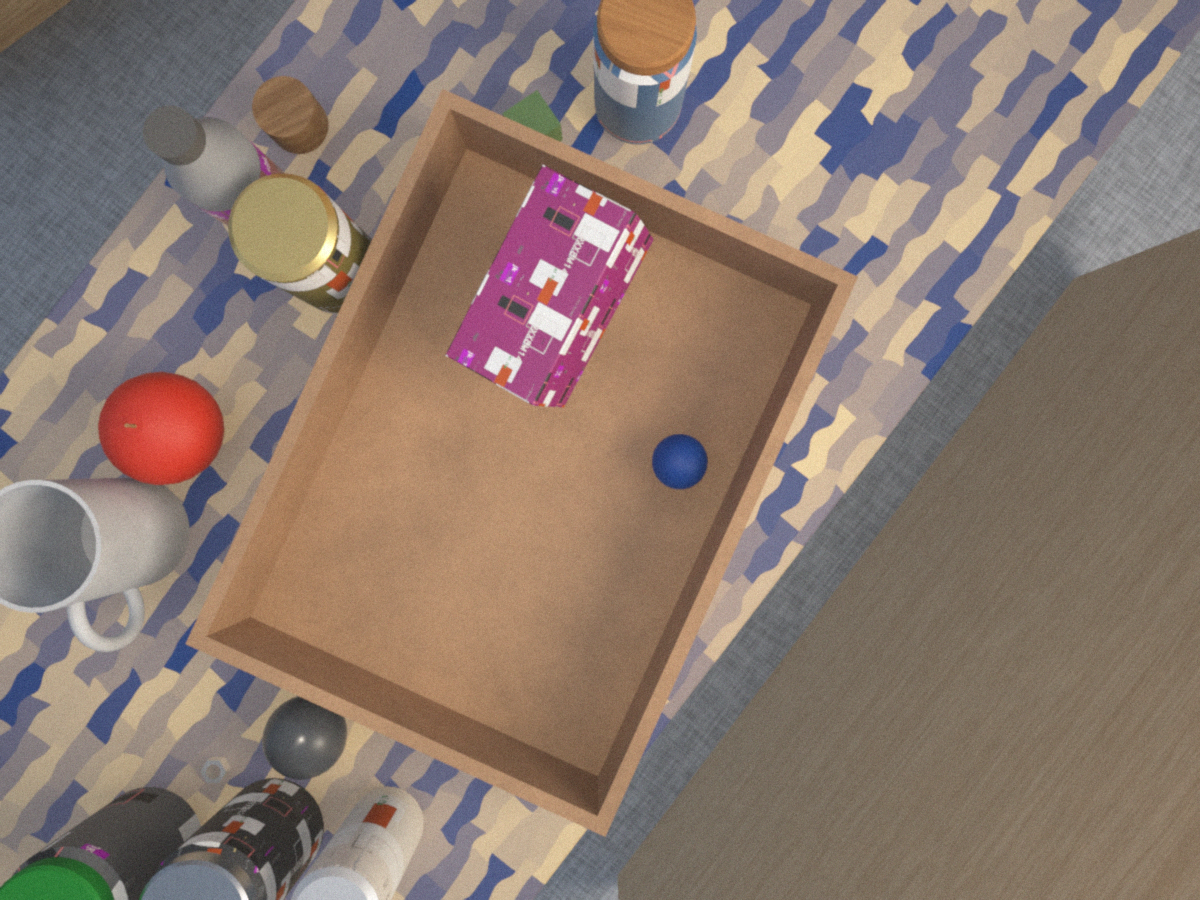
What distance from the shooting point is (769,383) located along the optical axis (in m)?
0.639

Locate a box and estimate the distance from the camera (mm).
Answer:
(551, 290), 508 mm

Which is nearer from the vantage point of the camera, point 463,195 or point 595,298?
point 595,298

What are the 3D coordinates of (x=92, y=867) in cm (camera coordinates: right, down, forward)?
(-30.8, 25.4, 52.7)

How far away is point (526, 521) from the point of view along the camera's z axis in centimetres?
63.7

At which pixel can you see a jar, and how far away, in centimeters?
(642,65), 52.0 centimeters

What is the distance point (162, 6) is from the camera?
5.180ft

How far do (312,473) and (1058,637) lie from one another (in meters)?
0.734

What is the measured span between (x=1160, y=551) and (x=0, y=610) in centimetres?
99.2

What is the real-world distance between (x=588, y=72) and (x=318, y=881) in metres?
0.572

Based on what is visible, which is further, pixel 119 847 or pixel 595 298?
pixel 119 847

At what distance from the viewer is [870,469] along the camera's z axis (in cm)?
156.3

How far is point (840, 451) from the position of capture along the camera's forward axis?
0.641 m

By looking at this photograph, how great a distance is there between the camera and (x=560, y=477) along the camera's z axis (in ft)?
2.092

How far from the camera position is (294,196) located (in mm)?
522

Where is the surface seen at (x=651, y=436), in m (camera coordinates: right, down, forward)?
(0.038, -0.010, 0.638)

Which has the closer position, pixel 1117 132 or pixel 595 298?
pixel 595 298

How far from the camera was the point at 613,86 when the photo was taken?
55.6 centimetres

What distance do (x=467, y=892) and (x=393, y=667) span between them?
174mm
